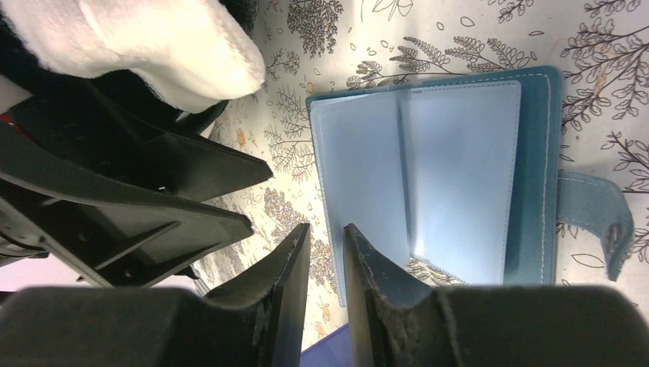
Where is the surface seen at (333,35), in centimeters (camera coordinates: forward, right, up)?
(20.9, 0.4, 9.6)

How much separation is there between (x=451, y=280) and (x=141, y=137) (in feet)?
0.660

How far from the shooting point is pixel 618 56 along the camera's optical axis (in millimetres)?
109

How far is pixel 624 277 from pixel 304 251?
0.401ft

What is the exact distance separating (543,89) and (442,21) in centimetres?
5.5

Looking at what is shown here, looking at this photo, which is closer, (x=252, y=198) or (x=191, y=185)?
(x=191, y=185)

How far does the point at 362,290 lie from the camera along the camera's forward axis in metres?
0.075

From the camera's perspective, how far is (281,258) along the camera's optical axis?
0.098m

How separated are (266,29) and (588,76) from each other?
0.223 metres

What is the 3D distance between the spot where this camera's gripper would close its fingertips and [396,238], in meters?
0.058

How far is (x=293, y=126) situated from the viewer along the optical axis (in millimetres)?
274

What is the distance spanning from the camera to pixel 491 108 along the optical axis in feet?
0.460

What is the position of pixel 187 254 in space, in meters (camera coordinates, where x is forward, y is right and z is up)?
(0.178, -0.076, -0.037)

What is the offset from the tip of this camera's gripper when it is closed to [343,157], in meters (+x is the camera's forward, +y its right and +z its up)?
(0.003, 0.008, 0.032)

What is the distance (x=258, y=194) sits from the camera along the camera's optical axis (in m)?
0.371

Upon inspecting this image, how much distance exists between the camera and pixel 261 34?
0.274 m

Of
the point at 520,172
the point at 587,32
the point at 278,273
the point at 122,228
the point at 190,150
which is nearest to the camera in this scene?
the point at 278,273

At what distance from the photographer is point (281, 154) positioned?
0.305 m

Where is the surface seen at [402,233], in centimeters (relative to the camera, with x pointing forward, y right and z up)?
(19.4, 4.4, -2.7)

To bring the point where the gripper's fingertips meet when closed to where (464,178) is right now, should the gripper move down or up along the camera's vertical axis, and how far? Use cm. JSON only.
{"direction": "up", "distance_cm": 2.3}

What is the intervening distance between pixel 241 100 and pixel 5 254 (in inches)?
8.61

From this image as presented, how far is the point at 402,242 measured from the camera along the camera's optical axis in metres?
0.196

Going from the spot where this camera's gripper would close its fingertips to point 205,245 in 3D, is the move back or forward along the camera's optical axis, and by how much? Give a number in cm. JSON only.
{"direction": "forward", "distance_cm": 2.5}

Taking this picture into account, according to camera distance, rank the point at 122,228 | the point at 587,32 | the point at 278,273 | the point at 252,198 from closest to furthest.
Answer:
1. the point at 278,273
2. the point at 587,32
3. the point at 122,228
4. the point at 252,198

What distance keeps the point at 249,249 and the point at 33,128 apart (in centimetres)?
31.2

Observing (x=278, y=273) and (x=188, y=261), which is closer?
(x=278, y=273)

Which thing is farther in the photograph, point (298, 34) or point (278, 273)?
point (298, 34)
